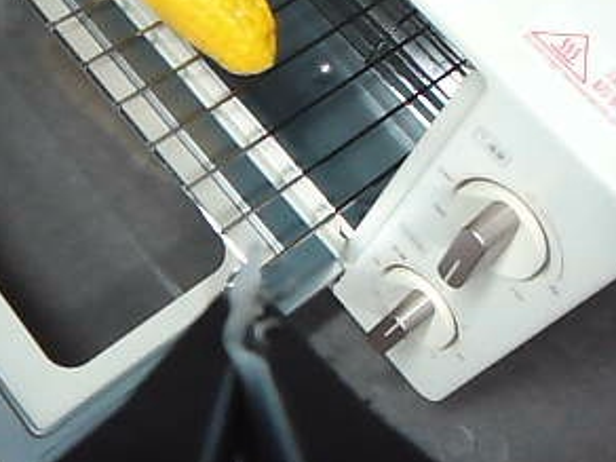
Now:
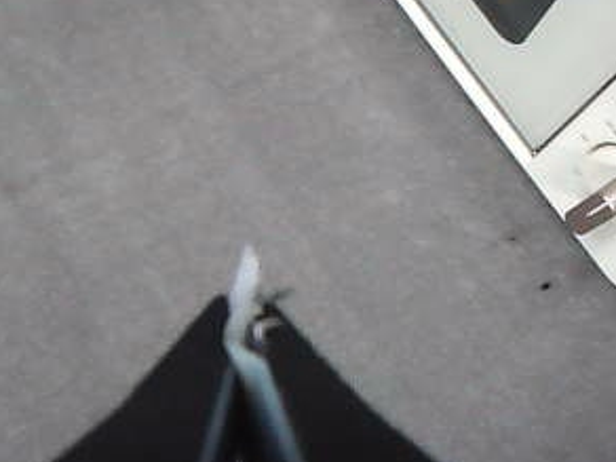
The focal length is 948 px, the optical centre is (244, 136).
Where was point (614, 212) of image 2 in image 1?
[407, 330]
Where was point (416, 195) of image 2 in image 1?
hidden
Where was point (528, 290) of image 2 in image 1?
hidden
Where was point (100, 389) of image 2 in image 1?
out of view
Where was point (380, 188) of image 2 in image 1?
hidden
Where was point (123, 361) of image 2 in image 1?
out of view
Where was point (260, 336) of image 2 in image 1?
on the gripper
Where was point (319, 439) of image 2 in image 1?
on the gripper
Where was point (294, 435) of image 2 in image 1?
on the gripper
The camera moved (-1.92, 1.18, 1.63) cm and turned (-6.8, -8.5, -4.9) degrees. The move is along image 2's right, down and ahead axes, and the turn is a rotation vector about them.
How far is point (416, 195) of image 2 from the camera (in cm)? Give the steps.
In image 1: hidden, so can't triangulate
Estimated depth ≈ 41.7 cm
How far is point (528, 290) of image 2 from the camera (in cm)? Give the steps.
In image 1: hidden, so can't triangulate
Estimated depth ≈ 40.6 cm
